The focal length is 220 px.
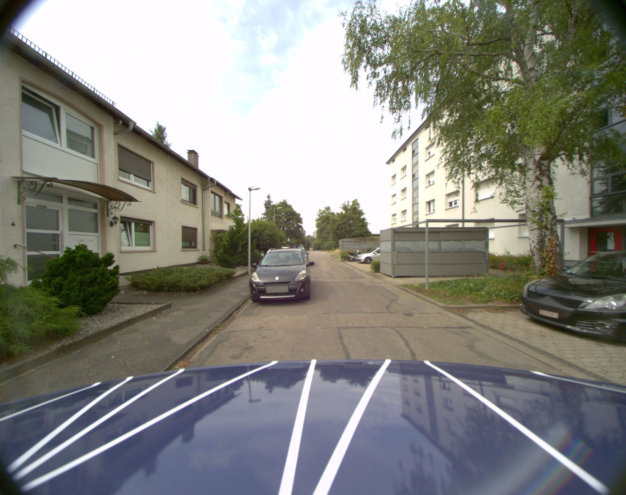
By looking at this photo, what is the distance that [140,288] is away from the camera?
6.29 meters

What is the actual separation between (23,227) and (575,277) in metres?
12.4

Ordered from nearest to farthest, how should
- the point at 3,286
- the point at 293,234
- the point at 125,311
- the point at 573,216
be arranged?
the point at 3,286, the point at 125,311, the point at 573,216, the point at 293,234

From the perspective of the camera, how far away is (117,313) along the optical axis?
4877 millimetres

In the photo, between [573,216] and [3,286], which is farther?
[573,216]

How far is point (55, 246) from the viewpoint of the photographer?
19.2 ft

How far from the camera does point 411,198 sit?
25815 millimetres

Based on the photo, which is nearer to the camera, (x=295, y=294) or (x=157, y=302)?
(x=295, y=294)

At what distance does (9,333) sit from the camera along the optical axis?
2.55 metres

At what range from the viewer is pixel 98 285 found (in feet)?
13.1

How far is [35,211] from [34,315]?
4580mm

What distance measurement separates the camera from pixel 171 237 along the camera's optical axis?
38.0 feet

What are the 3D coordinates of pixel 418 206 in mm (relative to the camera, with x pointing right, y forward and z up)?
(12311, 25934, 5104)

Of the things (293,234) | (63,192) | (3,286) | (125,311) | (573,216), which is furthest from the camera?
(293,234)

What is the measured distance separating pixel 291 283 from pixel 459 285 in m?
5.55

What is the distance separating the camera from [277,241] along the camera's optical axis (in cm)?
2625

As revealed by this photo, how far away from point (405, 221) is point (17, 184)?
29089 millimetres

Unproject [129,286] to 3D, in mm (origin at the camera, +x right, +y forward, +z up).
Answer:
(-5256, 6259, -1036)

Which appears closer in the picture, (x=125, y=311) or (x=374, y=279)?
(x=125, y=311)

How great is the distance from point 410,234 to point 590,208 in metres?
7.63

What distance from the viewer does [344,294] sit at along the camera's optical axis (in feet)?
24.9

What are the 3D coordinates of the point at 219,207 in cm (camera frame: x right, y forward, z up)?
(-742, 1724, 336)

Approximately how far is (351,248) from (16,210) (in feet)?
78.0
